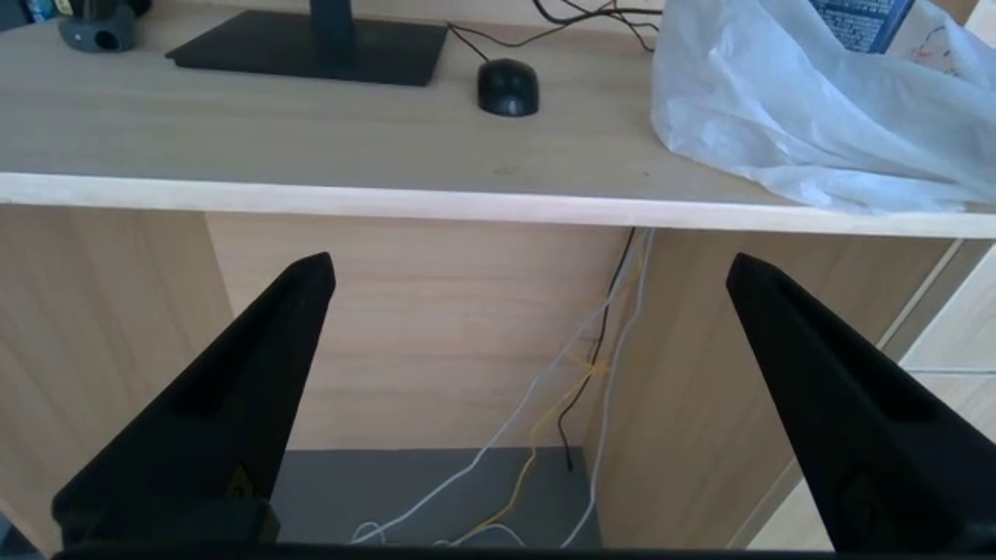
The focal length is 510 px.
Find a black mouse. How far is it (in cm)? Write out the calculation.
Location: (506, 77)
Edges: (478, 87), (537, 87)
Apparent size = 537 - 478 = 59 px
Actual size ≈ 4.8 cm
Distance = focal length × actual size / apparent size = 510 × 4.8 / 59 = 41.5 cm
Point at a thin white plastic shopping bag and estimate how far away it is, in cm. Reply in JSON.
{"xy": [859, 131], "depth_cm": 29.4}
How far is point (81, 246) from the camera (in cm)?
54.5
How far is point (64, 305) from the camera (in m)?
0.530
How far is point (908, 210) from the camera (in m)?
0.307
